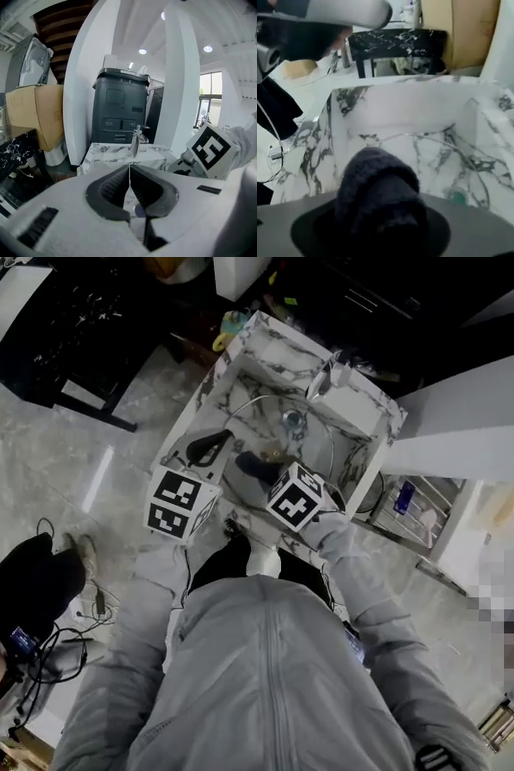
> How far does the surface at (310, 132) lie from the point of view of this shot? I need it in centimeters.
15.4
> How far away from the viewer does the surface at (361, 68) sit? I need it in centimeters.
64.6
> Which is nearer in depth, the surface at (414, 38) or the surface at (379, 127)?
surface at (379, 127)
